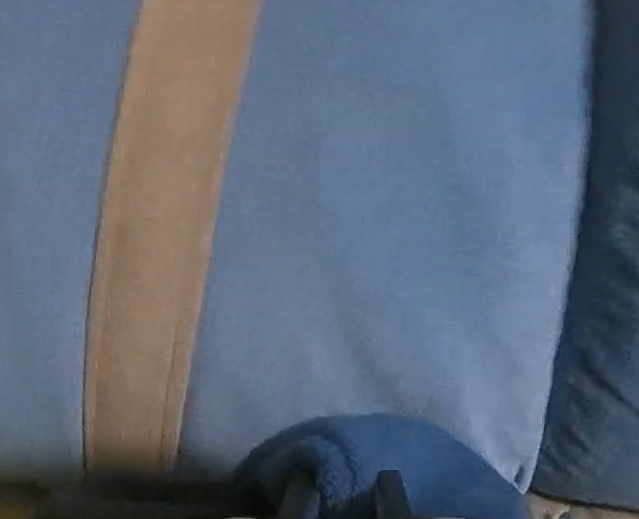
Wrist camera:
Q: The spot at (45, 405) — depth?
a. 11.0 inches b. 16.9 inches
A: a. 11.0 inches
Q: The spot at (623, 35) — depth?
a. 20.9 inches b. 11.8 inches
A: b. 11.8 inches
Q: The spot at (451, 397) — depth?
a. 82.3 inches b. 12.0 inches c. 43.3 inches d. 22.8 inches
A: b. 12.0 inches
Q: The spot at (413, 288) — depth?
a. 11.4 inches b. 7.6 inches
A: a. 11.4 inches
